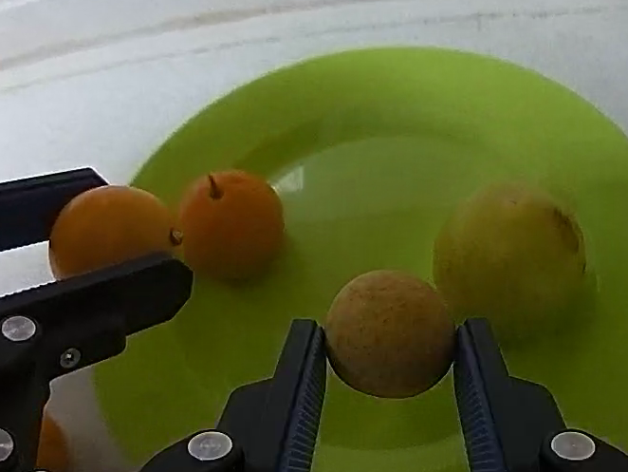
Does the brown fruit near (389, 328) exceed the width that fits between gripper fingers opened to 1cm?
[A] No
[B] Yes
B

For a robot that picked up the brown fruit near (389, 328), which way would it carry it to reach the small green fruit near (510, 254), left or right in the frame?
[A] right
[B] left
A

quick depth q: does the green plate near (368, 143) need to go farther from the cam or closer to the cam to get to the small green fruit near (510, 254)?
[A] closer
[B] farther
A

The green plate near (368, 143) is where the small green fruit near (510, 254) has to end up. Which way does it move, left or right?
[A] right
[B] left
B

